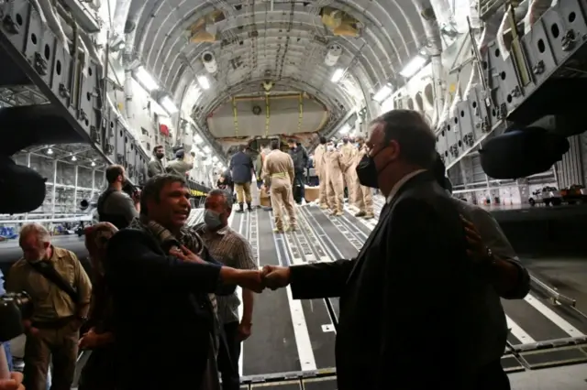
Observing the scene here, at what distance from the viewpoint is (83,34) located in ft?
24.0

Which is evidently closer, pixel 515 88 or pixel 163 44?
pixel 515 88

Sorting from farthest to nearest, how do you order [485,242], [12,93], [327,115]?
[327,115] → [12,93] → [485,242]

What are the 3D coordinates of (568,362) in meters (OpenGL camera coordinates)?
(2.16, -1.32, -3.25)

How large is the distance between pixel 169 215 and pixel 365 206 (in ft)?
25.2

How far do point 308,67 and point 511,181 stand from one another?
12.1 metres

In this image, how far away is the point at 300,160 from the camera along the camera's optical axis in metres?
11.8

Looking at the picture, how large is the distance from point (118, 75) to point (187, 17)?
13.3ft

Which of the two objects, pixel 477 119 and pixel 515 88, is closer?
pixel 515 88

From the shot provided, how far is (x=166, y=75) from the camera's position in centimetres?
1545

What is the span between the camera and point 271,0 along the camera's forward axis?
1443 centimetres

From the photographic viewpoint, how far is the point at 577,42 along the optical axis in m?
4.14

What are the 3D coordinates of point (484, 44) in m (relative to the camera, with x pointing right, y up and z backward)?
(3.89, 3.07, -8.41)

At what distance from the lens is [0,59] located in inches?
149

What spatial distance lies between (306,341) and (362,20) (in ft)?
43.9

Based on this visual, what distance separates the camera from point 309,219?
9859 millimetres

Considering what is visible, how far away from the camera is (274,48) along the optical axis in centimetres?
1902

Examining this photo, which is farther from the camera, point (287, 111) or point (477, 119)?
point (287, 111)

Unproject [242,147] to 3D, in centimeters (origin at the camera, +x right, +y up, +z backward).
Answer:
(-131, 122, -1066)

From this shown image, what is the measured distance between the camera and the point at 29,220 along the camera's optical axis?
8.08 m

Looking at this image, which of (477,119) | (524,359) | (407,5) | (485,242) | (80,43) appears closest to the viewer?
(485,242)

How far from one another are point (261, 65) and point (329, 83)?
11.9 feet

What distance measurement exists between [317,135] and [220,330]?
25.3m
